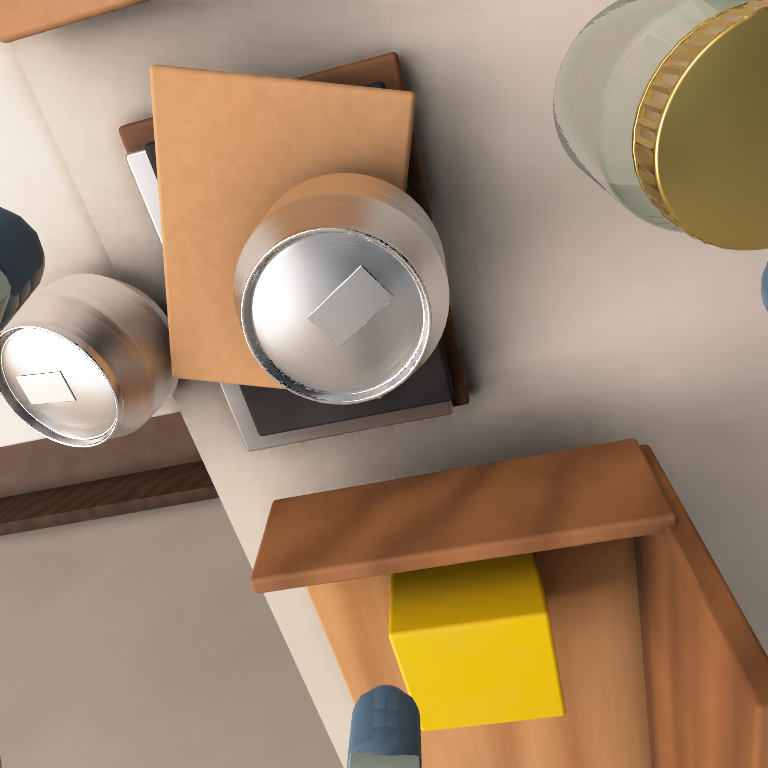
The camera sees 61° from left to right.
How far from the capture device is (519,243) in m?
0.273

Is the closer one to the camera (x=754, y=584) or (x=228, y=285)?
(x=228, y=285)

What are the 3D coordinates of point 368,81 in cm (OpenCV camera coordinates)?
(-0.6, -11.0, 23.6)

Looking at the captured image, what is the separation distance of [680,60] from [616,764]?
37.5 cm

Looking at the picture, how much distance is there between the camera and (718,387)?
303mm

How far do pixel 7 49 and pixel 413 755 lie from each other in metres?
0.285

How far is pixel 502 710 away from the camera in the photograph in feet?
0.853

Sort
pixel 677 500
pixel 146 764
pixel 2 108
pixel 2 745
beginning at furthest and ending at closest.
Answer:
1. pixel 2 745
2. pixel 146 764
3. pixel 2 108
4. pixel 677 500

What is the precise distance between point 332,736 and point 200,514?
0.866 metres

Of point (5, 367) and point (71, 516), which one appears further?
point (71, 516)

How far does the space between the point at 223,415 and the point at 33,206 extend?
0.124 meters

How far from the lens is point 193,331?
26.3cm

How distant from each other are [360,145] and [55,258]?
0.159 meters

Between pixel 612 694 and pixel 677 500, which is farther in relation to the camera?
pixel 612 694

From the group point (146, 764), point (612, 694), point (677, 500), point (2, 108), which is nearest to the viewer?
point (677, 500)

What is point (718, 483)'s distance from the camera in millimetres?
329

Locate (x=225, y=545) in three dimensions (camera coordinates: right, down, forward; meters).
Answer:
(-0.280, 0.286, 1.149)

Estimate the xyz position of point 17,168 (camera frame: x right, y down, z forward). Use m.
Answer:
(-0.155, -0.091, 0.275)

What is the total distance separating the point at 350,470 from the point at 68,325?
0.490ft

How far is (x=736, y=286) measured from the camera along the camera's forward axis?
27.8cm

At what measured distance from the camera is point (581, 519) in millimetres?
236

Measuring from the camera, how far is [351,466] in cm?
33.3

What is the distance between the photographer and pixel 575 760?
0.374 m
